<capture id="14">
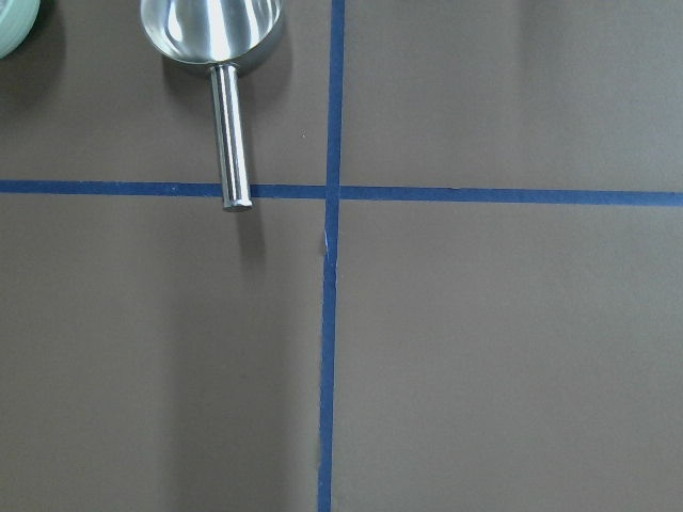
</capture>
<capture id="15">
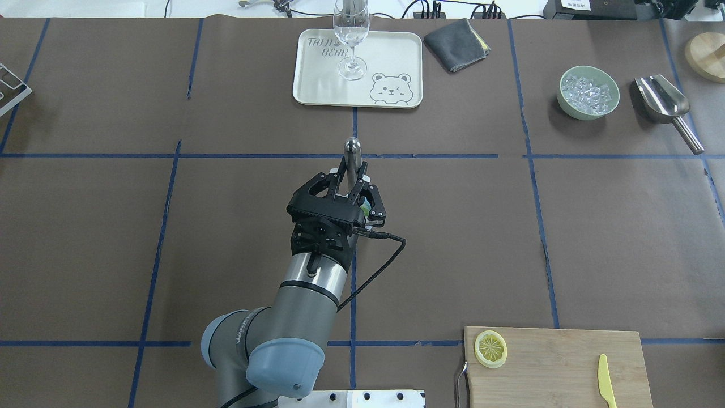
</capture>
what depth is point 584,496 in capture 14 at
About 36.0 centimetres
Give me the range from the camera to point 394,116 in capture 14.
About 36.5 centimetres
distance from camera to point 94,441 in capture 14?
About 37.1 centimetres
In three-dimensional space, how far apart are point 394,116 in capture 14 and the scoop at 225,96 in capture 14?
About 12.2 centimetres
